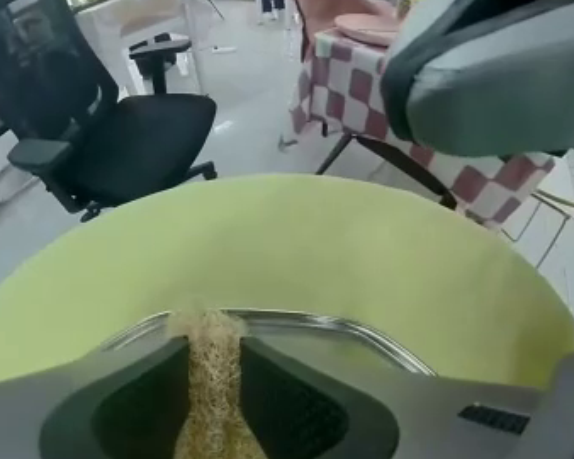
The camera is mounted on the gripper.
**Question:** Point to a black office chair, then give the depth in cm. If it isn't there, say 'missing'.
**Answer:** column 80, row 102, 65.7 cm

